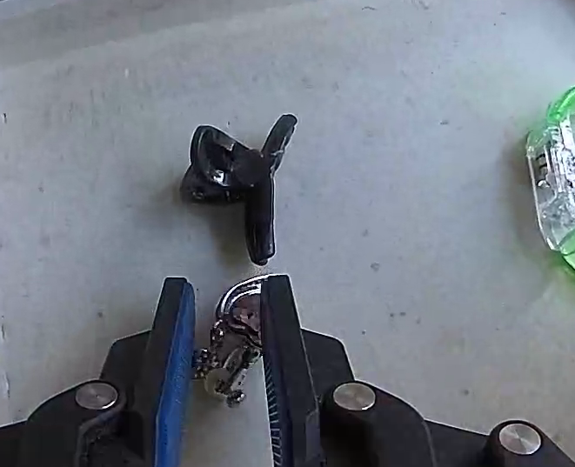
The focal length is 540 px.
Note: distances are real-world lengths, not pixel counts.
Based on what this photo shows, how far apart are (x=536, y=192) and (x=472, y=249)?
0.03 m

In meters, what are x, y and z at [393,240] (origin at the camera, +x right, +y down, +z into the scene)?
(0.030, 0.002, 0.150)

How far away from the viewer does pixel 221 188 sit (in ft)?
0.44

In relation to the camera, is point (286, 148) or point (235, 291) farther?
point (286, 148)

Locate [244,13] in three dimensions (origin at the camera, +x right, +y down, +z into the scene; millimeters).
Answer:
(-14, -78, 180)

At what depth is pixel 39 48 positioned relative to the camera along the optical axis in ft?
0.54

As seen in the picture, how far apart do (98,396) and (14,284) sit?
7.7 centimetres

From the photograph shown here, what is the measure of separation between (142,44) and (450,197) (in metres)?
0.12

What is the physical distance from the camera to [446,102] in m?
0.17

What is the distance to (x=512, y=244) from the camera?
0.15 meters

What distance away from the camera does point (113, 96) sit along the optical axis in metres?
0.17

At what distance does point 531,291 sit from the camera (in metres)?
0.15

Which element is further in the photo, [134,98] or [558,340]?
[134,98]

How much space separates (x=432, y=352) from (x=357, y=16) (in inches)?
4.80

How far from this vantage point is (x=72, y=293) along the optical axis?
0.452 ft

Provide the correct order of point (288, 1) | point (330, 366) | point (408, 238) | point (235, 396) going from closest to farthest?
point (330, 366)
point (235, 396)
point (408, 238)
point (288, 1)

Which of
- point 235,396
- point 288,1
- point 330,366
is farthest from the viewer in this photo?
point 288,1

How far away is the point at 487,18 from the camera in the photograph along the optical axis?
0.19 metres

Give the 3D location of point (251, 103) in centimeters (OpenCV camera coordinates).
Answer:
(-1.1, -4.1, 16.6)

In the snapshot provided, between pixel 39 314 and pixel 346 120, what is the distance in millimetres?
108

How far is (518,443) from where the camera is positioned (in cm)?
7.0

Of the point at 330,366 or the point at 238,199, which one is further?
the point at 238,199

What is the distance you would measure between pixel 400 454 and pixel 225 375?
66mm
